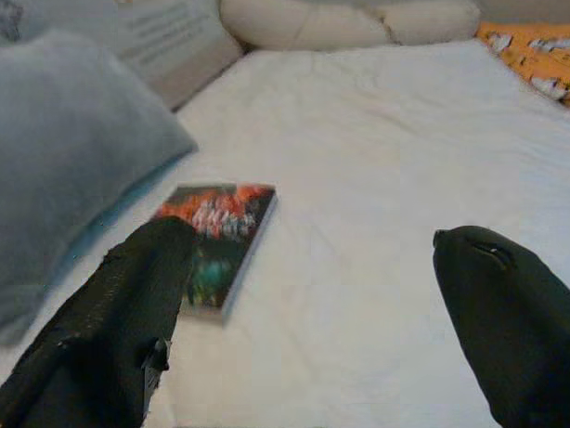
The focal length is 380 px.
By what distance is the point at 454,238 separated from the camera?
9.1 centimetres

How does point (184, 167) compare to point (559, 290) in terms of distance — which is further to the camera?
point (184, 167)

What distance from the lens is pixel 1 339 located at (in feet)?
1.126

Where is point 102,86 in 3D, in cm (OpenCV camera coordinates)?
(-23.2, -16.1, 47.3)

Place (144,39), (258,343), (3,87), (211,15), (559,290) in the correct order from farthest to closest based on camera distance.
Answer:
(211,15) > (144,39) > (3,87) > (258,343) > (559,290)

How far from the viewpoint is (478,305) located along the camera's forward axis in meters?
0.081

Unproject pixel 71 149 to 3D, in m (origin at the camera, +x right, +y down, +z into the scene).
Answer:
(-0.233, -0.071, 0.406)

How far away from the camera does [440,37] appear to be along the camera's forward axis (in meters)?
1.009

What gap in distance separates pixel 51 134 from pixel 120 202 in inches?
5.30

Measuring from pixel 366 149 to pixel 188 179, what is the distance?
0.268 meters

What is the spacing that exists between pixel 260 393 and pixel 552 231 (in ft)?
1.112

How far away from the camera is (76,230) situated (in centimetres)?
42.5

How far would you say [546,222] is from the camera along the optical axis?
1.331 ft

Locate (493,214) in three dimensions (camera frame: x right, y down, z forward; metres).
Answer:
(0.235, 0.001, 0.424)

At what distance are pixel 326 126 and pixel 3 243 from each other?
48.5 cm

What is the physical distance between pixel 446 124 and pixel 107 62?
522 mm

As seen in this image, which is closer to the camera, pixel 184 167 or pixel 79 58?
pixel 79 58

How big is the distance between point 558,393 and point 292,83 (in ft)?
2.792

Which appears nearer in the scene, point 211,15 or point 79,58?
point 79,58

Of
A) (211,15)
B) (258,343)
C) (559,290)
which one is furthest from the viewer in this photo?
(211,15)

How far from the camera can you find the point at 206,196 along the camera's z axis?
48.4 centimetres

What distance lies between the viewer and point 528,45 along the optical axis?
891 mm

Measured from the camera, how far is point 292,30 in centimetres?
105.2
